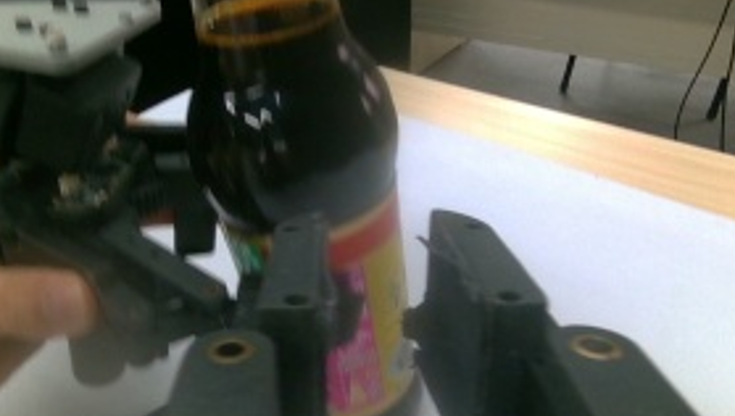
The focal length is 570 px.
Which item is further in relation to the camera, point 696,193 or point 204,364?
point 696,193

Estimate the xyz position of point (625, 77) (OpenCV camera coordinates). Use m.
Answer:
(0.820, -0.416, 1.898)

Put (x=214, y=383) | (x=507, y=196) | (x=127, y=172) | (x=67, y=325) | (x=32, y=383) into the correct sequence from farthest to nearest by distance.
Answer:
(x=507, y=196), (x=32, y=383), (x=127, y=172), (x=67, y=325), (x=214, y=383)

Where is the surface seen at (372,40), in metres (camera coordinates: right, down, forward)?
(0.012, -0.445, 1.542)

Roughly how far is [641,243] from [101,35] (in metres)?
0.303

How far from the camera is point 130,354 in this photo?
0.178m

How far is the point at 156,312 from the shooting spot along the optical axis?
0.170m

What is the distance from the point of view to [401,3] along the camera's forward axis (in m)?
1.536

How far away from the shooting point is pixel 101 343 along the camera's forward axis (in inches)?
7.11

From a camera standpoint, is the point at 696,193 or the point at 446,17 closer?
the point at 696,193

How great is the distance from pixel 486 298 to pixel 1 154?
163mm

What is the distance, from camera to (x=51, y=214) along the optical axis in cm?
16.9

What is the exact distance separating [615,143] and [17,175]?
16.44 inches

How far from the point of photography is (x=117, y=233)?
17.4cm

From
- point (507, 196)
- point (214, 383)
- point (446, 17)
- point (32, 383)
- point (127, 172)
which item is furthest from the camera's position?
point (446, 17)

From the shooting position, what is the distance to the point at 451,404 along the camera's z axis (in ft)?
0.275

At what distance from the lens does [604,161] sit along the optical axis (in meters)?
0.441

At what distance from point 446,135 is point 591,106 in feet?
4.894

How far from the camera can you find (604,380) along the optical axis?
2.53 inches

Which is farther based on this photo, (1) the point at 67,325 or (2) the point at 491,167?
(2) the point at 491,167

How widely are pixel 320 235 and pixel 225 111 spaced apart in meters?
0.072

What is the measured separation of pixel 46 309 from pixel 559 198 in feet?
1.024

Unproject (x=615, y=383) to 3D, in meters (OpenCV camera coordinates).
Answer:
(0.027, 0.019, 0.064)
